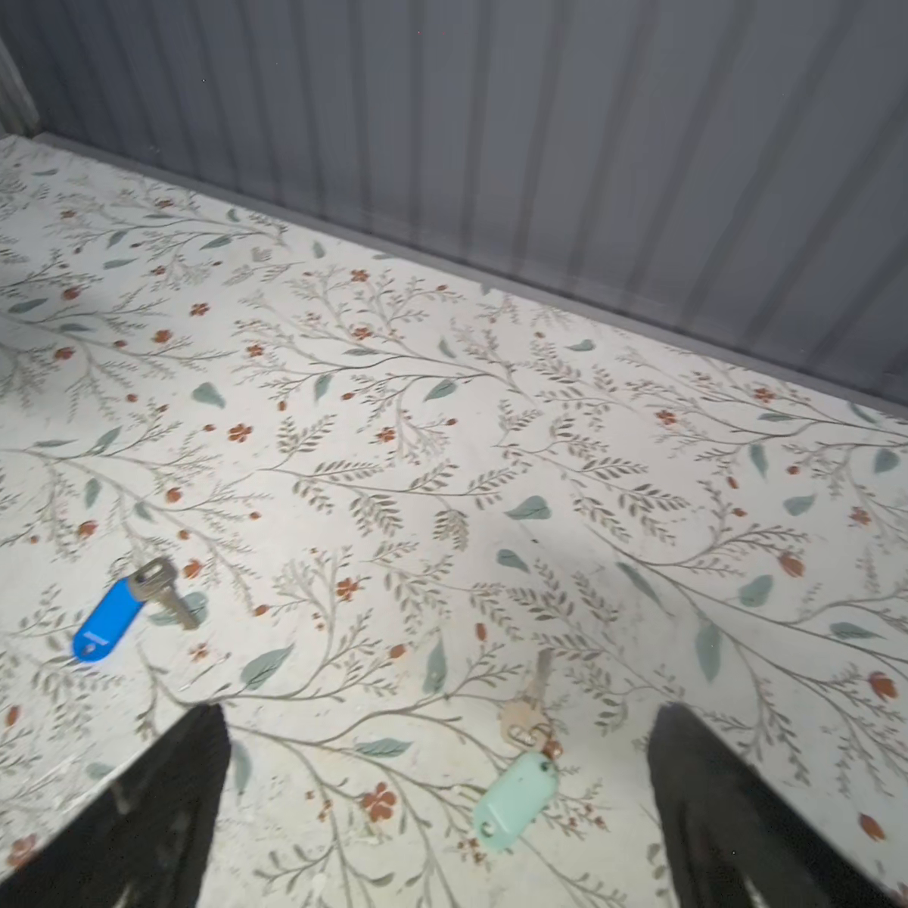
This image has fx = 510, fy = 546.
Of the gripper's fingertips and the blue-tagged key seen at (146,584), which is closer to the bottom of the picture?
The gripper's fingertips

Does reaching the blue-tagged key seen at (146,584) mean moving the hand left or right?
left

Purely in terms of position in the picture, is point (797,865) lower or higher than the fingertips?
Lower

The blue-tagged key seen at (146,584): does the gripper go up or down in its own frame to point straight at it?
Down

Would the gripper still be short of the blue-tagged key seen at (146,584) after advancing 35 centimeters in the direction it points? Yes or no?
No

